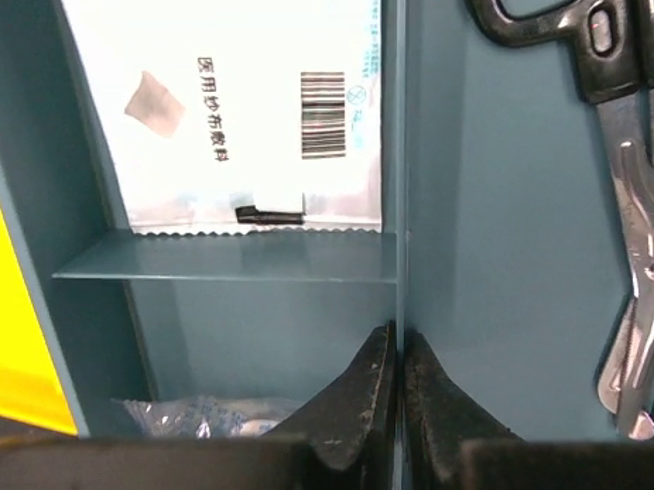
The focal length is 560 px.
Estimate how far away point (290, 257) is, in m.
0.126
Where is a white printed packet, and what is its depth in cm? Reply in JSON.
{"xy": [228, 45], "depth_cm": 11.3}
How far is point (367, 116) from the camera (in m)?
0.119
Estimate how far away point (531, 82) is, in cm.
12.1
